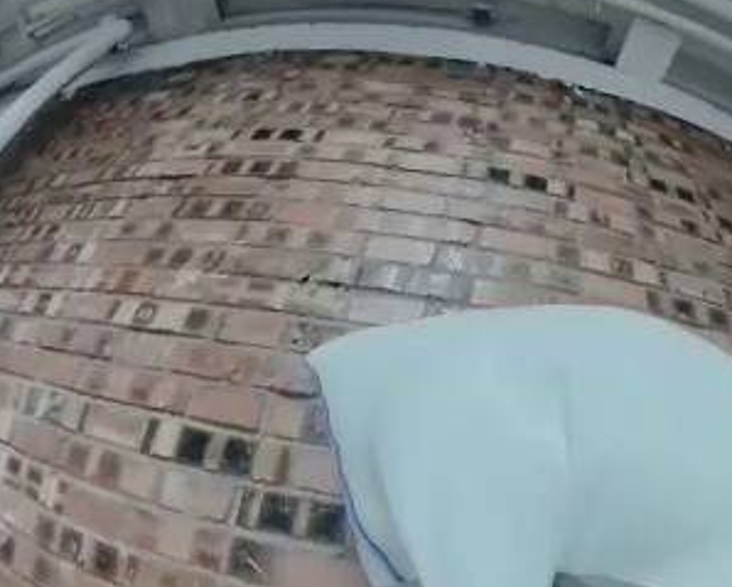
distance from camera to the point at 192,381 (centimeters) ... 55.2
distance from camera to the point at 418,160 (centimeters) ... 77.5
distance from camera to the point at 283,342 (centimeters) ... 56.2
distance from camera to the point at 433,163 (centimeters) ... 76.5
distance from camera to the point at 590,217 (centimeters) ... 63.7
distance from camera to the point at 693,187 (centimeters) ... 68.0
